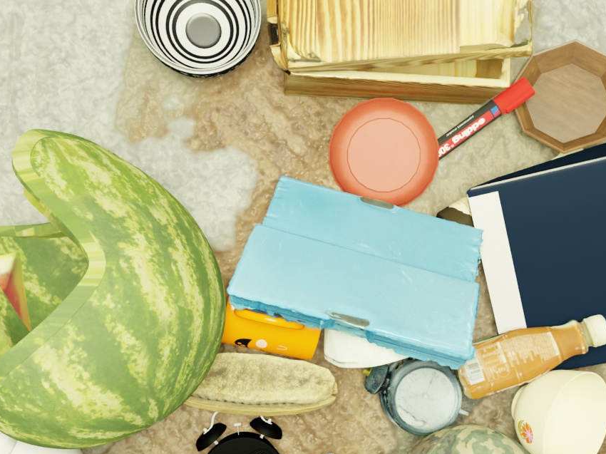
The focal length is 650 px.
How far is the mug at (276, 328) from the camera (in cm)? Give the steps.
Opposite edges: (225, 322), (315, 350)
Physical size across the view ≈ 9.6 cm
Size in pixels = √((315 - 225)² + (350 - 322)²) = 94 px
Depth = focal length × physical size / size in pixels = 650 × 9.6 / 94 = 66.4 cm
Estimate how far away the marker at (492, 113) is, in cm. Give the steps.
Opposite edges: (438, 151), (530, 84)
Physical size across the view ≈ 12.6 cm
Size in pixels = √((530 - 438)² + (151 - 84)²) = 114 px
Depth = focal length × physical size / size in pixels = 650 × 12.6 / 114 = 71.8 cm
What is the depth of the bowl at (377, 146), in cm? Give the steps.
Opposite edges: (328, 152), (438, 152)
Physical size across the view ≈ 11.8 cm
Size in pixels = 438 - 328 = 110 px
Depth = focal length × physical size / size in pixels = 650 × 11.8 / 110 = 69.7 cm
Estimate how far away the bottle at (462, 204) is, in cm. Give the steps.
Opposite edges: (459, 223), (579, 148)
Physical size across the view ≈ 16.0 cm
Size in pixels = √((579 - 459)² + (223 - 148)²) = 142 px
Depth = focal length × physical size / size in pixels = 650 × 16.0 / 142 = 73.2 cm
